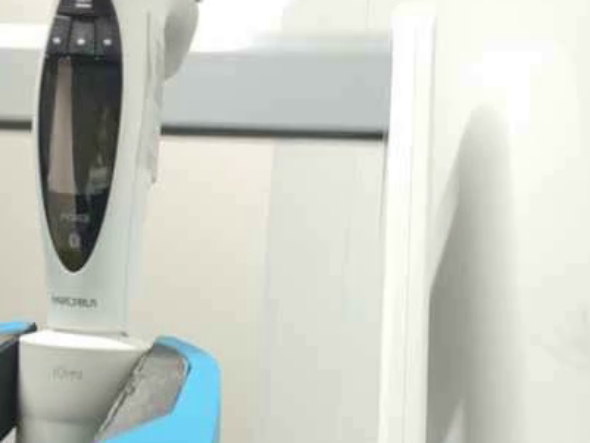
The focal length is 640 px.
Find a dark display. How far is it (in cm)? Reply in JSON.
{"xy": [83, 74], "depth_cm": 11.7}
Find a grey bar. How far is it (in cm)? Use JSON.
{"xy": [281, 86], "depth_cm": 30.8}
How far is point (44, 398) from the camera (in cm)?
12.4
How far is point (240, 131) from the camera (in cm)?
31.2
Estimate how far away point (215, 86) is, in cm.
31.0
